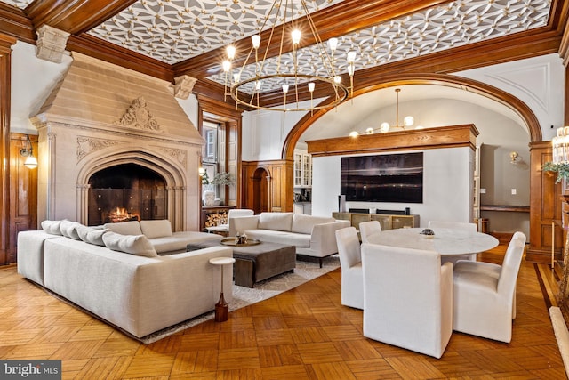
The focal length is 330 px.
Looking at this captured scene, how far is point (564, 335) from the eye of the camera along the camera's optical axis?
8.69ft

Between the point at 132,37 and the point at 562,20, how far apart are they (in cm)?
649

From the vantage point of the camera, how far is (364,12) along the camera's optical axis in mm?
4305

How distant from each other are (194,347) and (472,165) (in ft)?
19.7

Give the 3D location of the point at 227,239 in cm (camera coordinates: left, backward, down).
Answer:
(84, -477, 73)

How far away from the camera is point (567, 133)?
3.53 metres

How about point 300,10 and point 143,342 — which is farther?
point 300,10

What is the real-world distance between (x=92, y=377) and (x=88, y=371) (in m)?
0.09

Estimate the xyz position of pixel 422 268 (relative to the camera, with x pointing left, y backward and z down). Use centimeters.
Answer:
(-97, -230, 55)

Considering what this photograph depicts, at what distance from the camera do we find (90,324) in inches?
111

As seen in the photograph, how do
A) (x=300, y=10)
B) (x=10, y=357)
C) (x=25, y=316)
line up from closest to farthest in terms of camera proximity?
(x=10, y=357)
(x=25, y=316)
(x=300, y=10)

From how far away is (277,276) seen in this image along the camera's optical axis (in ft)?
14.5

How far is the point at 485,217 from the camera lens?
7.97 metres

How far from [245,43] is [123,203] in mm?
3651

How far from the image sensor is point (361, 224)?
3775 mm

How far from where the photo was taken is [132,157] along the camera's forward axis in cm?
580

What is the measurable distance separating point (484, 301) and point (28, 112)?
6218 mm

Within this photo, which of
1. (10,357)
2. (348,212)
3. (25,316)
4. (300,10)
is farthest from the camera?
(348,212)

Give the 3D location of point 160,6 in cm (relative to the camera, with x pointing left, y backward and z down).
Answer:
(171, -449, -252)

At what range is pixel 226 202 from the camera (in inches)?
339

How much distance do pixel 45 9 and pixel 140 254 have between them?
4028mm

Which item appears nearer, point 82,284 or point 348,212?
point 82,284

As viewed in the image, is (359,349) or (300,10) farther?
(300,10)
